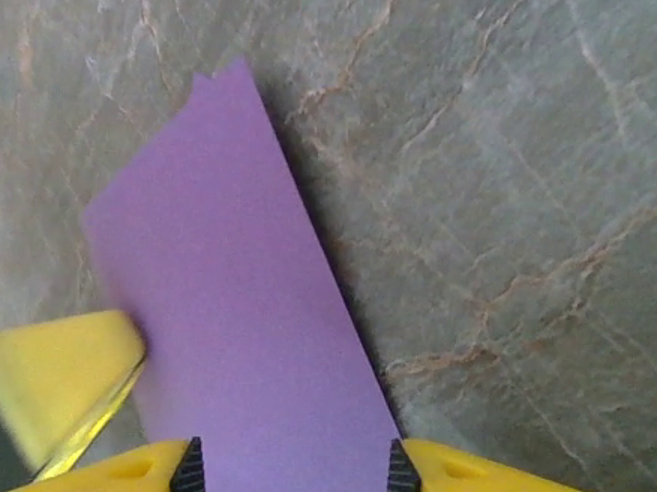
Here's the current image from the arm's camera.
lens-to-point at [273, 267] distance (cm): 12
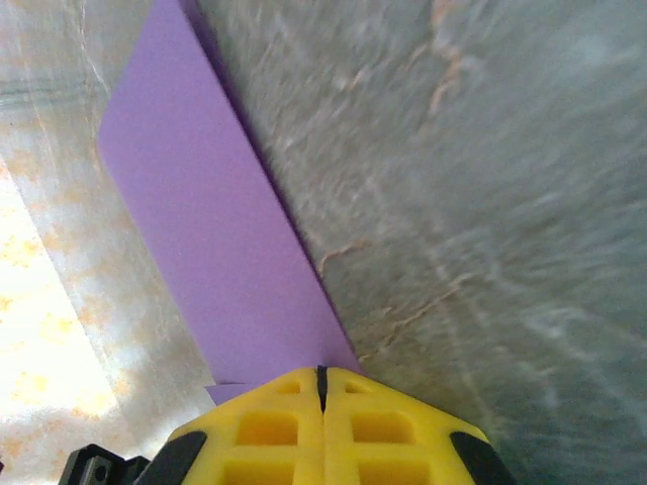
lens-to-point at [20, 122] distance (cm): 33
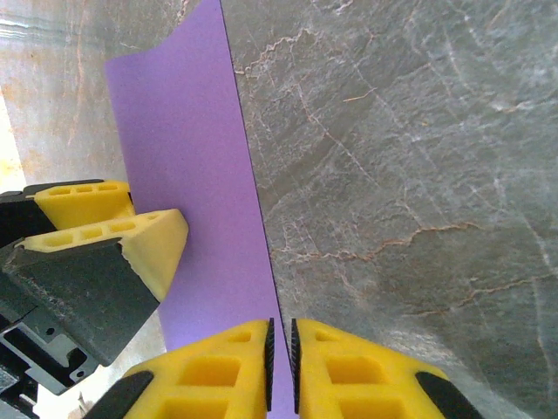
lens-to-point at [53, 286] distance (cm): 12
